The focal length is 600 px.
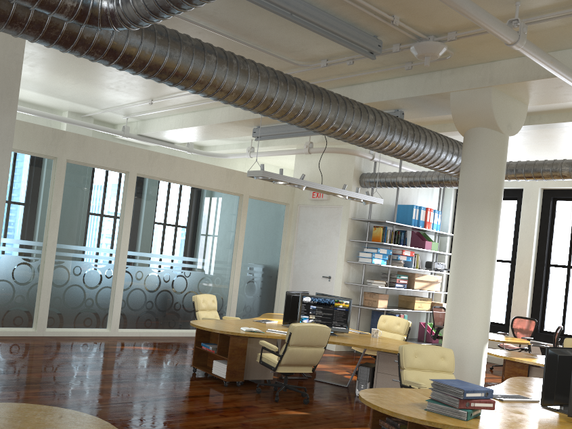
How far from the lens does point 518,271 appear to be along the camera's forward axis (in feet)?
47.6

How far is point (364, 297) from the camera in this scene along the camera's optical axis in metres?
13.2

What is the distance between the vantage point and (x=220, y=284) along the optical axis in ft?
41.2

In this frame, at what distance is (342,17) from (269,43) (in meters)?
1.22

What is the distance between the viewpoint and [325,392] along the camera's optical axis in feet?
28.0

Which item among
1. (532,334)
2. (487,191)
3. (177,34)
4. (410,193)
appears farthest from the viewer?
(410,193)

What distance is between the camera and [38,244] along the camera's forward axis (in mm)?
9462

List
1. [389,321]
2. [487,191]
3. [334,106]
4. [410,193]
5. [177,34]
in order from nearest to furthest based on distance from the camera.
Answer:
[177,34], [334,106], [487,191], [389,321], [410,193]

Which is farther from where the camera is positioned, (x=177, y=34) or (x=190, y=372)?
(x=190, y=372)

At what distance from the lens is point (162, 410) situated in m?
6.29

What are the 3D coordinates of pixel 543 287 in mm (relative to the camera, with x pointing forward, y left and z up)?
(14361, -5434, -1605)

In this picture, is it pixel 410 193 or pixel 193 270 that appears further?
pixel 410 193

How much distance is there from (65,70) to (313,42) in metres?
4.29

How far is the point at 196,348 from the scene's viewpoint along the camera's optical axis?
854 cm

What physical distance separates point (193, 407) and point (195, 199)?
19.6 ft

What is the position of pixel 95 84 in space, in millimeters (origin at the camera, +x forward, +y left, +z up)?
(10147, 3298, 2295)

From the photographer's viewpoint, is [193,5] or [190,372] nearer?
[193,5]

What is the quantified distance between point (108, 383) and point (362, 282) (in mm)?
7120

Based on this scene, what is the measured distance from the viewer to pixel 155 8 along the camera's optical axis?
4.10m

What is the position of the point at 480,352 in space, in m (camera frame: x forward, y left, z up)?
(8.06, -2.36, -1.72)

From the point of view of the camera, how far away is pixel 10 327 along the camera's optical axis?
9.12m

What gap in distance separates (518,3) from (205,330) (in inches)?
215

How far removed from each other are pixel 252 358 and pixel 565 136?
698cm
